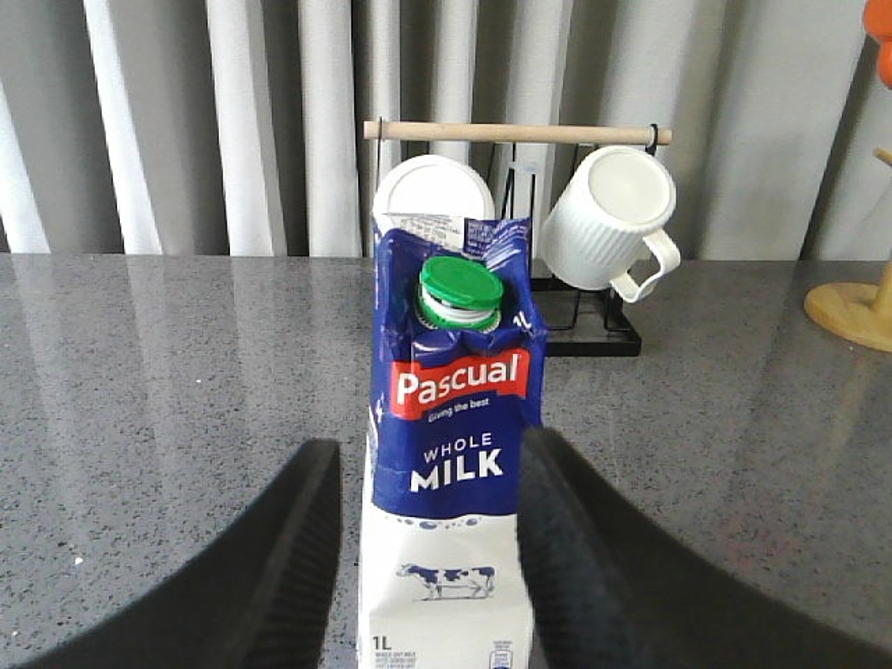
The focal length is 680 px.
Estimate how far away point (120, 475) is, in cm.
41.7
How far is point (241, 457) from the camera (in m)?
0.437
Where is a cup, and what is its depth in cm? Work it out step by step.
Location: (615, 205)
Edge pixels: (583, 288), (660, 163)
Size in the image = sqrt((660 - 583)^2 + (288 - 163)^2) = 147 px
Physical size ≈ 11.6 cm
Depth = focal length * physical size / size in the image = 680 * 11.6 / 147 = 53.7 cm
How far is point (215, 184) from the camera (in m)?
0.724
